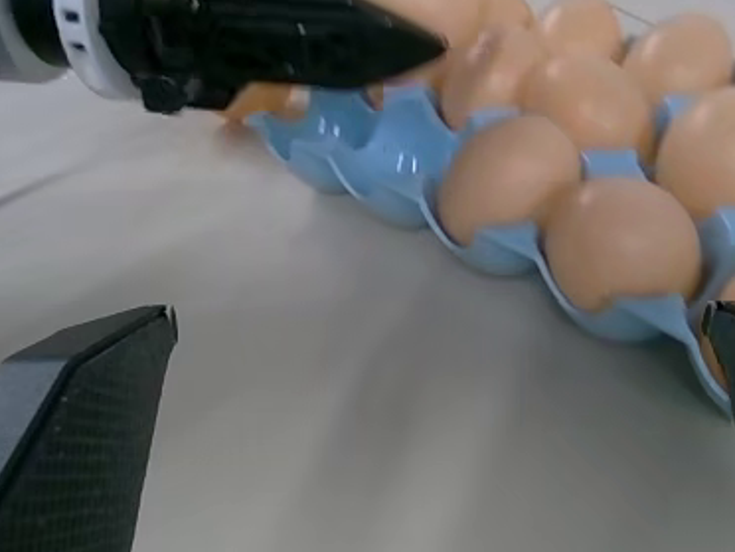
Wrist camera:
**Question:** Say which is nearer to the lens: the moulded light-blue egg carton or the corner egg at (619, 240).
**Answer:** Between the moulded light-blue egg carton and the corner egg at (619, 240), the lens is nearest to the corner egg.

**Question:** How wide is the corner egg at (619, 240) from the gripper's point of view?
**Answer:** The breadth of the corner egg at (619, 240) is about 1.6 inches.

